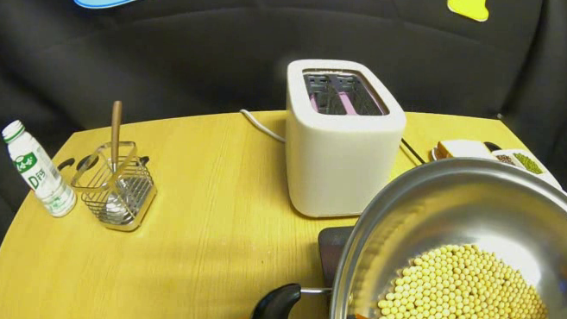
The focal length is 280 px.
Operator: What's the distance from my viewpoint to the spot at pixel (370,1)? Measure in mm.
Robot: roughly 529 mm
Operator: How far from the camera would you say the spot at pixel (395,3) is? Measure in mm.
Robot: roughly 528 mm
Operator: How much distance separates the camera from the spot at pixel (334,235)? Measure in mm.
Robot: roughly 283 mm
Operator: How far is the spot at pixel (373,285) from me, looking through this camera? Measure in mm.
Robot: roughly 166 mm
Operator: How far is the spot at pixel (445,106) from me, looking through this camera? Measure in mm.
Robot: roughly 738 mm
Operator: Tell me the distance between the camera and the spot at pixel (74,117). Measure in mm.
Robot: roughly 618 mm
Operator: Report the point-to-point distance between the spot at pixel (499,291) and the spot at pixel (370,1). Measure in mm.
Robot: roughly 665 mm
